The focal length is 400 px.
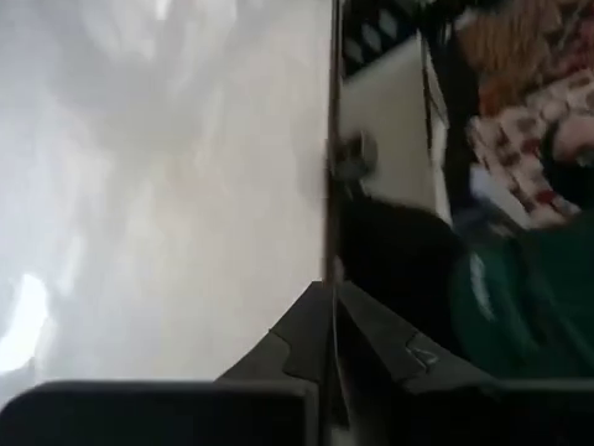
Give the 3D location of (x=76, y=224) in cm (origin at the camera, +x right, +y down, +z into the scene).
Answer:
(-14.1, 0.1, 25.4)

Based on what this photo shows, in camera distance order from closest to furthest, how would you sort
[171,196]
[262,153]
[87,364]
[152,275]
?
[87,364] → [152,275] → [171,196] → [262,153]

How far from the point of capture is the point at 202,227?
0.318 meters

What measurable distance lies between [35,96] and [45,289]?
4.96 inches

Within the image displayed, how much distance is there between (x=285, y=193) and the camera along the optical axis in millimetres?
391

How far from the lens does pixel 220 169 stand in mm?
346

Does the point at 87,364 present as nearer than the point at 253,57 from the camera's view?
Yes

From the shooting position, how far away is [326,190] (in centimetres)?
43.6

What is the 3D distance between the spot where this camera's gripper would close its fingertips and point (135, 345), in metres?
0.199

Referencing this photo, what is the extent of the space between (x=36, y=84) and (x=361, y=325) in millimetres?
281

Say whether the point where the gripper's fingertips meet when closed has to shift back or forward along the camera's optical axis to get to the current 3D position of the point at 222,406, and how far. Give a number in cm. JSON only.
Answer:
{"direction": "back", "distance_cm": 7.4}

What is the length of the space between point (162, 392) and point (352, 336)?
0.052m

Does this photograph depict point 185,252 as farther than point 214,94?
No

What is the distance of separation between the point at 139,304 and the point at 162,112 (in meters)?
0.153

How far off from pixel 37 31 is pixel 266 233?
223 mm

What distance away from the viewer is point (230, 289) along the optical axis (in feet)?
1.051

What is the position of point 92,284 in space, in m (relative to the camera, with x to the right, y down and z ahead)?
(-0.130, 0.039, 0.251)

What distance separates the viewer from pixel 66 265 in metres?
0.244

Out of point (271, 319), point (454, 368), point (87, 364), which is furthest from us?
point (271, 319)

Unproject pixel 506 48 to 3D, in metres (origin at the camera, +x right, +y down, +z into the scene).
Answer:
(1.259, -1.043, 2.401)

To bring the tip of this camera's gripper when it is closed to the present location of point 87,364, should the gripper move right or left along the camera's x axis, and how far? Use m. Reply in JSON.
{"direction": "left", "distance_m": 0.136}

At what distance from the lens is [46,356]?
22.5 cm

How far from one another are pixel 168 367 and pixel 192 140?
0.178 m

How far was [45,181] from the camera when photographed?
249 millimetres

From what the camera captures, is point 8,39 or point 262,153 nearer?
point 8,39

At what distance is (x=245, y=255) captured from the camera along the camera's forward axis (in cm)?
34.0

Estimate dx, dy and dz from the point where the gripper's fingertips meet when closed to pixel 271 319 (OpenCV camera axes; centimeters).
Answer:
(-3.1, 6.1, 23.1)
